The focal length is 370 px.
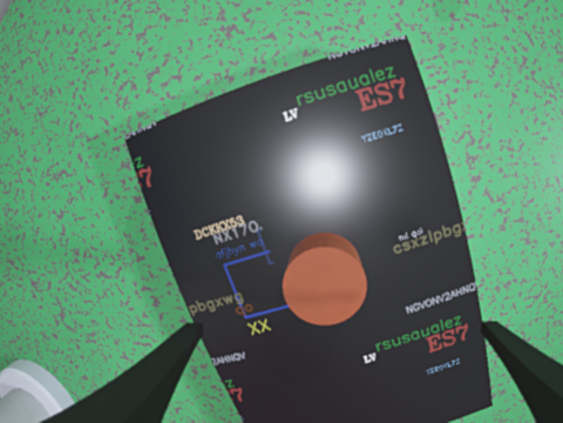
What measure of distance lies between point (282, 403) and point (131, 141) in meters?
0.167

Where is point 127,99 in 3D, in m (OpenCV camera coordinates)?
(-0.098, -0.070, 0.213)

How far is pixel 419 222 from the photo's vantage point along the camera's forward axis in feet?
0.562

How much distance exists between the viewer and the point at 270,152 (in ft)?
0.570

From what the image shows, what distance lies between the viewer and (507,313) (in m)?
0.209

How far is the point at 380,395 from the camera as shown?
0.621 feet

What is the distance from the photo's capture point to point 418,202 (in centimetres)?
17.0

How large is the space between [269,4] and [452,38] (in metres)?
0.110

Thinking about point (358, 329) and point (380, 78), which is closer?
point (380, 78)

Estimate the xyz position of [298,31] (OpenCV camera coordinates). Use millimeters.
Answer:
(9, -103, 196)

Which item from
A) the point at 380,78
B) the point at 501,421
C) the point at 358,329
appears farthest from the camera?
the point at 501,421

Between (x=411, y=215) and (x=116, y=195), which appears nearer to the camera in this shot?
(x=411, y=215)

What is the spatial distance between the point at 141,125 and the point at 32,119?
0.096 m

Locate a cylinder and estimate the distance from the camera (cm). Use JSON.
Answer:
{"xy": [324, 280], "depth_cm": 15.3}

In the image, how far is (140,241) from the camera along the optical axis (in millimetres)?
227

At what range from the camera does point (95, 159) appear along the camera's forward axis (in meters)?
0.222

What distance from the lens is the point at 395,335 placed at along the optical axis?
182 mm

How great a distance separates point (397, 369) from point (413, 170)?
10.8cm

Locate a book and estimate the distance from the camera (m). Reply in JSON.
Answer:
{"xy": [302, 182], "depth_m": 0.174}
